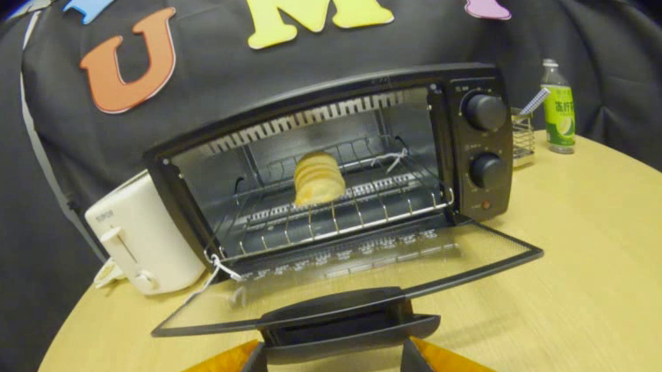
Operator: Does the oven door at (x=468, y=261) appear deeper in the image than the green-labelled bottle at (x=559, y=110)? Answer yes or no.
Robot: no
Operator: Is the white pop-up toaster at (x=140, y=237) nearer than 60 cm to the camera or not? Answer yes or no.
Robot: yes
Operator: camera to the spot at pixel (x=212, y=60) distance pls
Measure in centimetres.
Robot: 56.7 cm
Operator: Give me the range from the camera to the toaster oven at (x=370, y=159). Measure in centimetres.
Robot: 40.6 cm
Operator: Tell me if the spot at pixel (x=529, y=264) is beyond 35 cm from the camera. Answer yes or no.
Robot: no
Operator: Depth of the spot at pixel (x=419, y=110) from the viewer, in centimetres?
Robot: 25.8 cm
